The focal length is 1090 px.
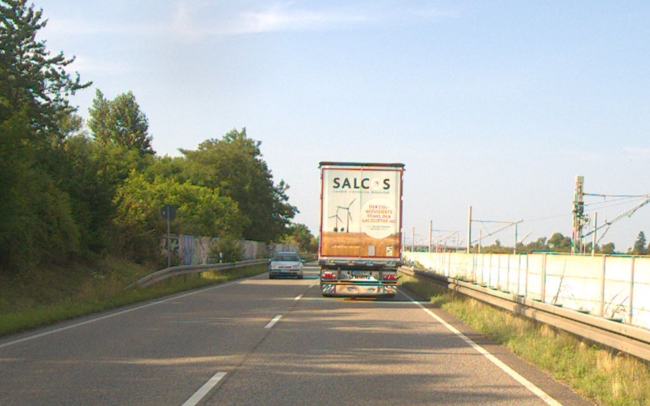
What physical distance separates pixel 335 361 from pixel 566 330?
3686mm

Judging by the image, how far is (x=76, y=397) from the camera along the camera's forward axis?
11.1m

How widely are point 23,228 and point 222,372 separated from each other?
18164 millimetres

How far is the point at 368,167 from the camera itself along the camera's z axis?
32.5 m

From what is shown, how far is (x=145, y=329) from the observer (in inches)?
809

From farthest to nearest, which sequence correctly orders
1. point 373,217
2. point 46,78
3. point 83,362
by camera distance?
1. point 46,78
2. point 373,217
3. point 83,362

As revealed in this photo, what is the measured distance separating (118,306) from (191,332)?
782cm

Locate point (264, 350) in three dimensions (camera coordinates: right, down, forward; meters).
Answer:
(-0.91, 2.13, 16.36)

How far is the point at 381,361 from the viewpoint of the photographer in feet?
49.3

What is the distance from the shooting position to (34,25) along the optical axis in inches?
1559

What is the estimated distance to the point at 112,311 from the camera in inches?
1022

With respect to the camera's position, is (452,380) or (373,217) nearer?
(452,380)

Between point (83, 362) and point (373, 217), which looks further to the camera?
point (373, 217)

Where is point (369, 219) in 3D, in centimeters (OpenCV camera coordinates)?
(133, 47, 3241)

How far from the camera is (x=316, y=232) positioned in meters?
32.3

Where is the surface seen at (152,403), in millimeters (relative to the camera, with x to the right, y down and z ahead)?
(-1705, 1894, 10777)

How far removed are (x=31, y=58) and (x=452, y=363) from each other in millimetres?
29026

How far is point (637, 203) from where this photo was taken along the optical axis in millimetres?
56317

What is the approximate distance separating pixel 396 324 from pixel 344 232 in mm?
9753

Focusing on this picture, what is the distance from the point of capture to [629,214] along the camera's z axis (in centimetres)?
5658

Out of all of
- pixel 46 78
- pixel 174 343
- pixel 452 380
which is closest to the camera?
pixel 452 380

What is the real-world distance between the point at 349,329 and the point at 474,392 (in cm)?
958
